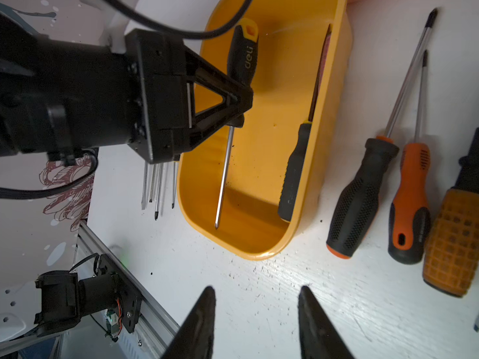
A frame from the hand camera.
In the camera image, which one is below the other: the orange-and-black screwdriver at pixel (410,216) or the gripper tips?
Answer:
the gripper tips
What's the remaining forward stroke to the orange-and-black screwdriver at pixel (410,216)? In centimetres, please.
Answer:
6.6 cm
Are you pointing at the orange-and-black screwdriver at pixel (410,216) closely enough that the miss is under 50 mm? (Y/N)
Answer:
N
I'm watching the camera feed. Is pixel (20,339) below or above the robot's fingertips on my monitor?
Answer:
below
